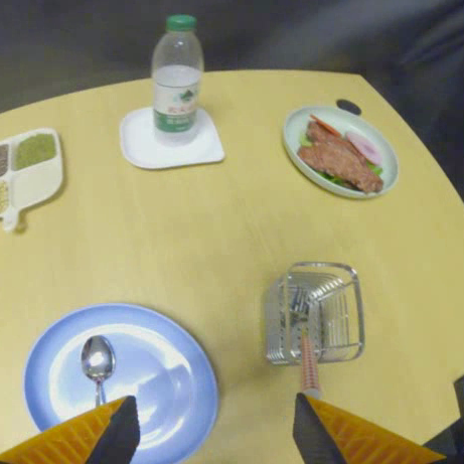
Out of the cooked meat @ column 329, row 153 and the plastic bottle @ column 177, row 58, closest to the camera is the plastic bottle.
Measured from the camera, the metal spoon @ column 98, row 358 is 321 millimeters away.
